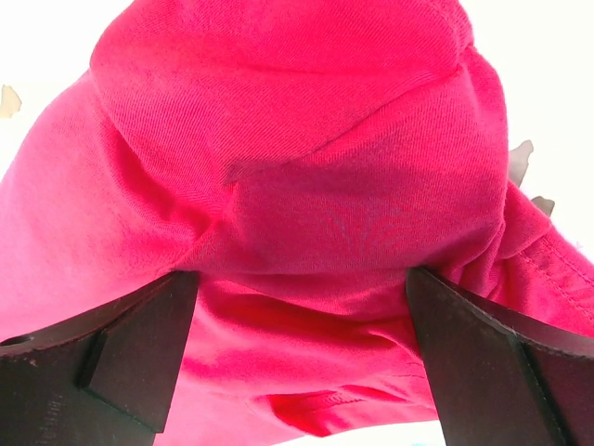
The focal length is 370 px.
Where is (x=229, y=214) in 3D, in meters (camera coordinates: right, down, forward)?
(-0.023, -0.005, 0.114)

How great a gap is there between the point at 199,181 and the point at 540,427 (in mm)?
103

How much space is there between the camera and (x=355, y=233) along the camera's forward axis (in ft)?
0.375

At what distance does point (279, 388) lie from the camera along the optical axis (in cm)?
15.6

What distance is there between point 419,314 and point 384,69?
0.083 meters

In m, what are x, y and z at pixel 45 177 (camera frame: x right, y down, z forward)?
(-0.091, -0.018, 0.127)

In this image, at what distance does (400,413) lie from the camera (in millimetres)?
176

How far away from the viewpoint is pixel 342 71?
97 mm

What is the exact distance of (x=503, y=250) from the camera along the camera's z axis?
0.123 m

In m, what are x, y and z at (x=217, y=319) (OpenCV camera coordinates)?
(-0.033, 0.035, 0.140)

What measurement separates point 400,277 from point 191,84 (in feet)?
0.293

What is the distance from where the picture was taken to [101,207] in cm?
12.6

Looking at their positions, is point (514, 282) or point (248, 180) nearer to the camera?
point (248, 180)

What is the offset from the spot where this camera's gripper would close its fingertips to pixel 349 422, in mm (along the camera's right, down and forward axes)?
(24, 81, 35)

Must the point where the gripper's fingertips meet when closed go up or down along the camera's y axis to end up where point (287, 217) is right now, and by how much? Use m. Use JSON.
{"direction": "up", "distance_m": 0.021}

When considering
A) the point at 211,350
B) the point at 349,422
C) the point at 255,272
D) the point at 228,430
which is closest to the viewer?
the point at 255,272

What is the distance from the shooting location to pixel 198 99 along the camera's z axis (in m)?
0.098

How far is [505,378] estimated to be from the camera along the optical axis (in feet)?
0.252

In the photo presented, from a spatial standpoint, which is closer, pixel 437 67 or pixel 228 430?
pixel 437 67

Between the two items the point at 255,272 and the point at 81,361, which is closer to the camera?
the point at 81,361

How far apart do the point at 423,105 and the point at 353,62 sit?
2.2cm

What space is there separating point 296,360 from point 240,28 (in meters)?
0.118

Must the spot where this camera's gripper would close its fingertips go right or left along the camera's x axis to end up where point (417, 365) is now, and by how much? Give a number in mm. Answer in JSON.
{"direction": "right", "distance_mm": 45}

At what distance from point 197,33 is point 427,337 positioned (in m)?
0.117

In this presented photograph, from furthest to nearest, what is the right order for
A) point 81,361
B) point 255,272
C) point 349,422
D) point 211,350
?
point 349,422, point 211,350, point 255,272, point 81,361

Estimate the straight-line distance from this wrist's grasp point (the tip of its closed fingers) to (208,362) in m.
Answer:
0.057

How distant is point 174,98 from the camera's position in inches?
3.86
